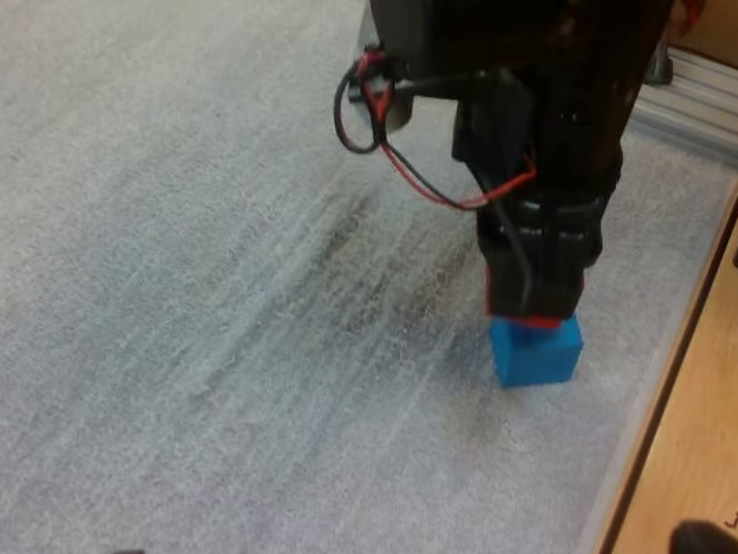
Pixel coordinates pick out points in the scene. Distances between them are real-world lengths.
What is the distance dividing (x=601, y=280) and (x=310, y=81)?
0.732ft

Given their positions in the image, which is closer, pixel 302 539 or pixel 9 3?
pixel 302 539

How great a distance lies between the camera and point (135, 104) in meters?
0.526

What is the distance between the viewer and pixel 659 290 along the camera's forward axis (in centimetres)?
46.8

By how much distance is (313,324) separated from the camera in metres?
0.439

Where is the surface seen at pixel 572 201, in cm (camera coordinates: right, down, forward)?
(8.0, -3.0, 33.2)

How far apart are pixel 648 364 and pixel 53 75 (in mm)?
398

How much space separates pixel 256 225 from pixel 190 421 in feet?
0.390

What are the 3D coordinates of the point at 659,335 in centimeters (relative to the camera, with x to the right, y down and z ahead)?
(15.6, 3.2, 45.6)

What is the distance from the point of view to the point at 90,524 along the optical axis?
1.255 feet

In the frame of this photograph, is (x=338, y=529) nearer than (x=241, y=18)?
Yes

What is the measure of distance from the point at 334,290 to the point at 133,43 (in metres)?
0.234

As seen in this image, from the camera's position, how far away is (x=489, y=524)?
0.402 meters

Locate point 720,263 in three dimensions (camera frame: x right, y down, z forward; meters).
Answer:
(0.200, -0.008, 0.485)

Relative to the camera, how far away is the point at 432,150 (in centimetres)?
54.4

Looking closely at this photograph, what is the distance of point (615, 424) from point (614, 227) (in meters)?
0.119

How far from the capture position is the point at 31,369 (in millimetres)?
418

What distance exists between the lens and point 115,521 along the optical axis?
0.384m

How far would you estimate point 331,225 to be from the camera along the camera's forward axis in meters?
0.472

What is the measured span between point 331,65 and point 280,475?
0.280 meters
